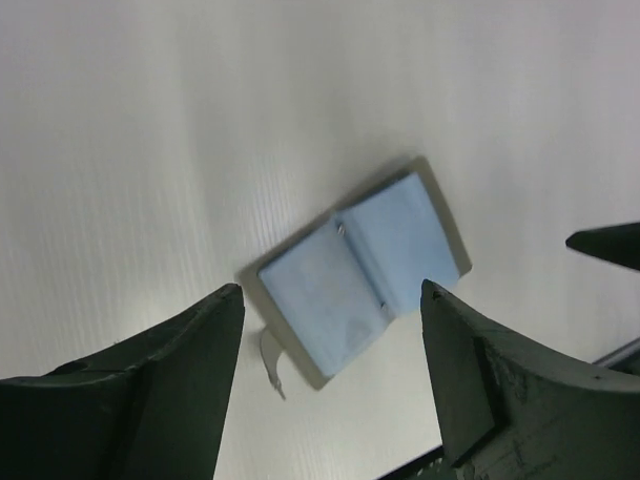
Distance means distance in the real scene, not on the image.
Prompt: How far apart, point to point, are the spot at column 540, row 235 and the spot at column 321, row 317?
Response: 25.5 cm

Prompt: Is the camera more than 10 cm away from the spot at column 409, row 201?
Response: Yes

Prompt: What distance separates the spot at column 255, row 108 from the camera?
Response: 25.9 cm

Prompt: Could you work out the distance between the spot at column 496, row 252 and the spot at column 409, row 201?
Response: 13.6 cm

